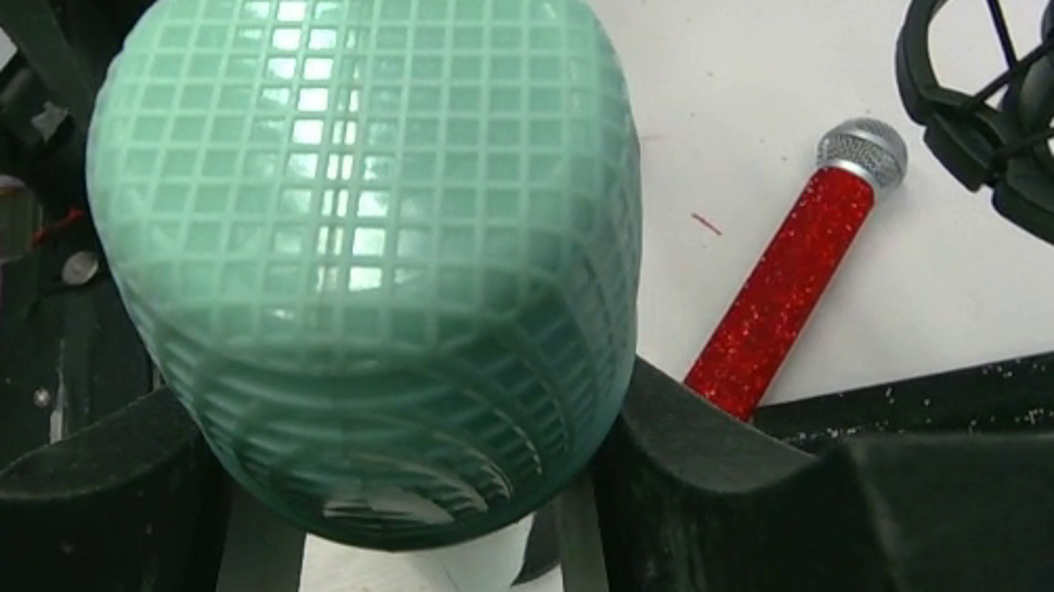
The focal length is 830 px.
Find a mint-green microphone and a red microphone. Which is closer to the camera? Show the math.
Mint-green microphone: at (366, 145), depth ≈ 6.3 cm
Red microphone: at (861, 156), depth ≈ 48.1 cm
Depths: 6.3 < 48.1
Closer to the camera: mint-green microphone
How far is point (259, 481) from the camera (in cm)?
7.5
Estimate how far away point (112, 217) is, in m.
0.064
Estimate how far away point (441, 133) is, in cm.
6.3
